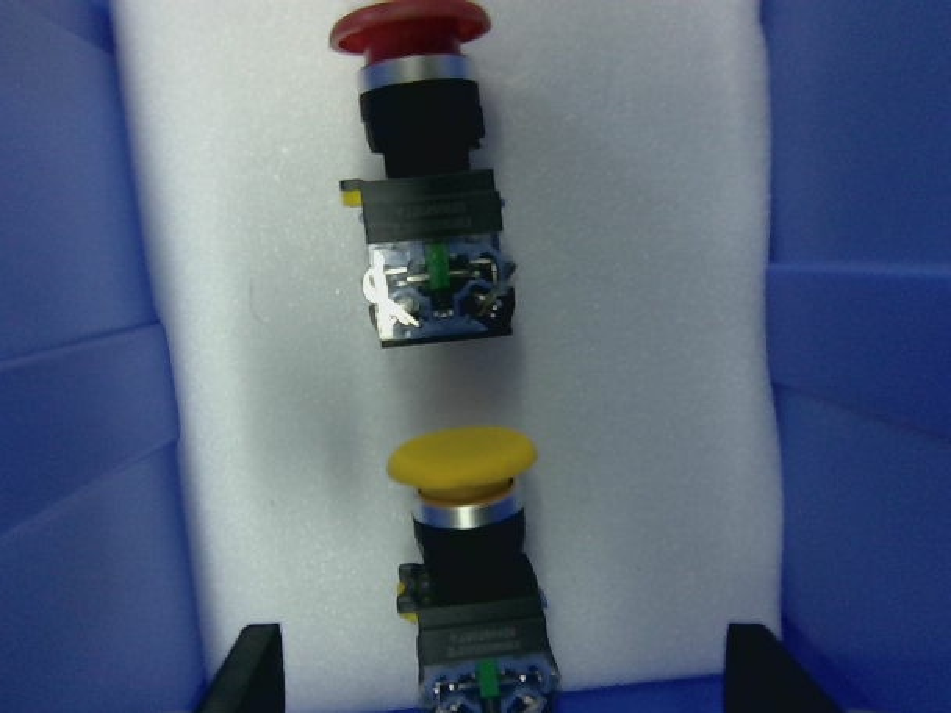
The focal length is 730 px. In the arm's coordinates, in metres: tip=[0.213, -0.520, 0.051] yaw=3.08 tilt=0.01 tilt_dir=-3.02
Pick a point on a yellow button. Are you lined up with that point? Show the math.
Yellow button: pixel (468, 579)
Going straight down, the gripper lands at: (504, 598)
Error right in the picture: about -0.009 m
Error up in the picture: about 0.003 m
Picture right, in the arm's axes = (cos(yaw), sin(yaw)) = (cos(3.08), sin(3.08)) = (-0.998, 0.062)
Picture up, in the arm's axes = (-sin(yaw), cos(yaw)) = (-0.062, -0.998)
Move = error right * picture right + error up * picture up = -0.009 * (-0.998, 0.062) + 0.003 * (-0.062, -0.998) = (0.009, -0.004) m
Target = tip + move = (0.213, -0.520) + (0.009, -0.004) = (0.222, -0.524) m
Distance to move = sqrt(0.009^2 + (-0.004)^2) = 0.010 m
Lined up (within 0.02 m)? 0.010 < 0.02, so yes
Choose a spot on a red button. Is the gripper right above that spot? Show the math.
Red button: pixel (419, 174)
Going straight down, the gripper lands at: (504, 598)
Error right in the picture: about -0.018 m
Error up in the picture: about 0.103 m
Picture right, in the arm's axes = (cos(yaw), sin(yaw)) = (cos(3.08), sin(3.08)) = (-0.998, 0.062)
Picture up, in the arm's axes = (-sin(yaw), cos(yaw)) = (-0.062, -0.998)
Move = error right * picture right + error up * picture up = -0.018 * (-0.998, 0.062) + 0.103 * (-0.062, -0.998) = (0.012, -0.104) m
Target = tip + move = (0.213, -0.520) + (0.012, -0.104) = (0.225, -0.624) m
Distance to move = sqrt(0.012^2 + (-0.104)^2) = 0.105 m
Lined up (within 0.02 m)? 0.105 >= 0.02, so no
